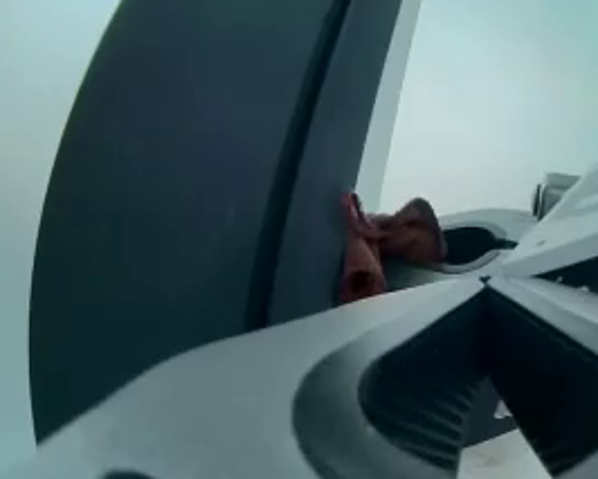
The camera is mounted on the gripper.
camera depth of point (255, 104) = 13 cm.
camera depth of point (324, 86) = 16 cm.
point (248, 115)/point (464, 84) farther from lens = Point (464, 84).
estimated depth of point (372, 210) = 27 cm.
